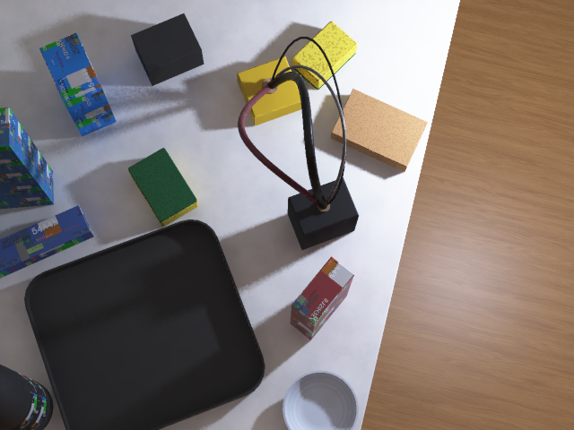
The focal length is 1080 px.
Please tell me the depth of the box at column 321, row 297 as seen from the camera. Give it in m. It's about 1.51 m away.
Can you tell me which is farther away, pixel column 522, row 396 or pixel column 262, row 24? I think pixel column 522, row 396.
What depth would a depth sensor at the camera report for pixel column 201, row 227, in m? Approximately 1.71 m.
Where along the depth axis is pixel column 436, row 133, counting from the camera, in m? Looks like 2.42 m.
